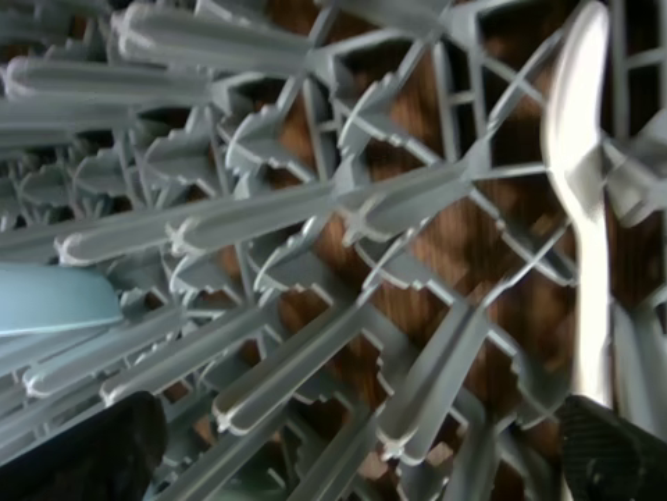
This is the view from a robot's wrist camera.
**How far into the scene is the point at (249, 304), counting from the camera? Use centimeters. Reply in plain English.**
From where the picture was taken, the point at (249, 304) is about 22.2cm away.

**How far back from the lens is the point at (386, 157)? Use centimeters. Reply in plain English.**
The z-distance from the camera to the point at (386, 157) is 17.9cm.

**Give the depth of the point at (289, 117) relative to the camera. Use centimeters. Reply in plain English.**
Along the camera's viewing axis, the point at (289, 117) is 19.2cm out.

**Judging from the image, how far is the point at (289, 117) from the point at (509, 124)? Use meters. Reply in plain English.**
The distance separating the point at (289, 117) and the point at (509, 124) is roughly 0.089m.

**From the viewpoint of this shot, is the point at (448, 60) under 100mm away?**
No

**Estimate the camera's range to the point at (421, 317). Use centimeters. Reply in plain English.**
In this image, the depth of the point at (421, 317) is roughly 19.3cm.

